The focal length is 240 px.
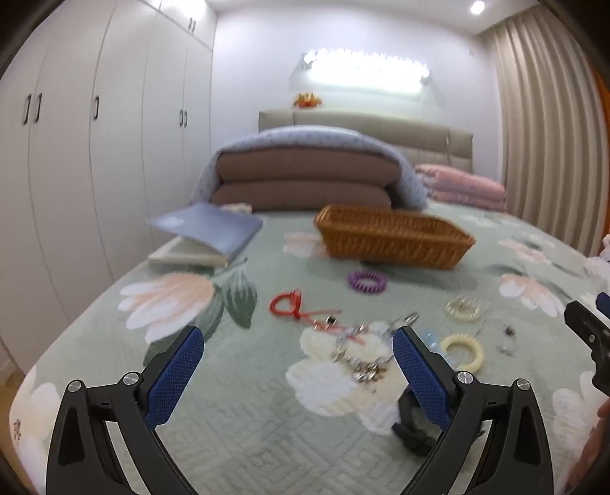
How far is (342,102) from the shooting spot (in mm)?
1671

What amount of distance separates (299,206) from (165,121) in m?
1.242

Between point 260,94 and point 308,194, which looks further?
point 260,94

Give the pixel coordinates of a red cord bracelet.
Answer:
(287, 304)

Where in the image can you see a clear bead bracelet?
(466,307)

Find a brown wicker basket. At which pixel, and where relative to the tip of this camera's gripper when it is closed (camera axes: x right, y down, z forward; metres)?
[395,237], offset (0.144, -0.070, 0.206)

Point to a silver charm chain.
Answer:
(362, 352)

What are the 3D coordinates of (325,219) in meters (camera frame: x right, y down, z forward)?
(0.046, -0.077, 0.433)

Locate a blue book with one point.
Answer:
(208, 226)

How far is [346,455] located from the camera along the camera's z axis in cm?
11.4

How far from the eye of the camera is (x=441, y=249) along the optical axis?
0.335 m

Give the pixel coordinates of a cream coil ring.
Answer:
(463,349)

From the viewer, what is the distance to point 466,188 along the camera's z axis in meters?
1.135

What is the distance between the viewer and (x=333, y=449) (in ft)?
0.392

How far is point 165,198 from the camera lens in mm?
1343

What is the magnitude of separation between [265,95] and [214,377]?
2.182 meters

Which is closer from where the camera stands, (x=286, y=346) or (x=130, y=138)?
(x=286, y=346)

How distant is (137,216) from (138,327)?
1.186 metres

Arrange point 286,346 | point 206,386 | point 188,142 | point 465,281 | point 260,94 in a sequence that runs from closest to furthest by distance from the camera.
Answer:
point 206,386 < point 286,346 < point 465,281 < point 188,142 < point 260,94

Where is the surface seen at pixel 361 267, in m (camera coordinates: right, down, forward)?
(0.100, 0.011, 0.377)

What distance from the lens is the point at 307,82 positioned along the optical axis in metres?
1.615

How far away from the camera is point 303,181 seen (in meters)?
0.743

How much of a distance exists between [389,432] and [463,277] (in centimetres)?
31.6
